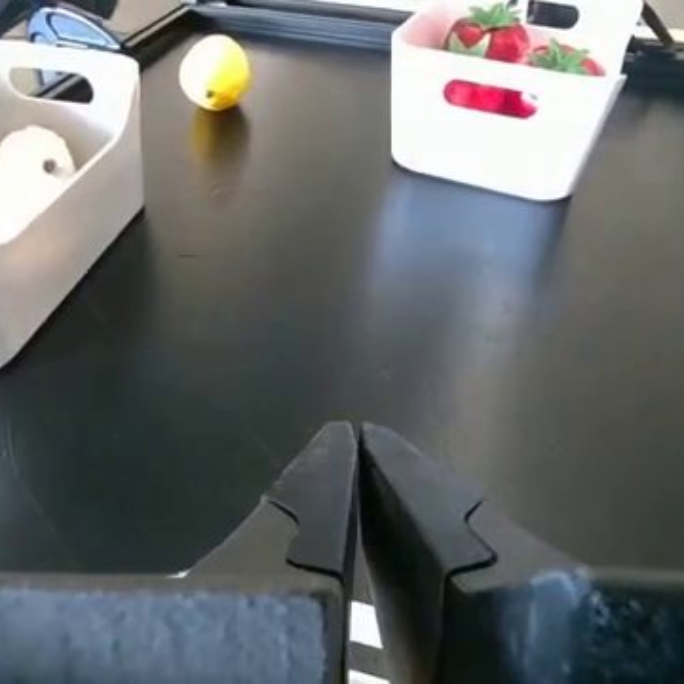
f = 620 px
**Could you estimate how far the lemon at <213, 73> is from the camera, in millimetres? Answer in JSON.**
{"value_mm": 458}

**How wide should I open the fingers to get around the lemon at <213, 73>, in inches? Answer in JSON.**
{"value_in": 1.9}

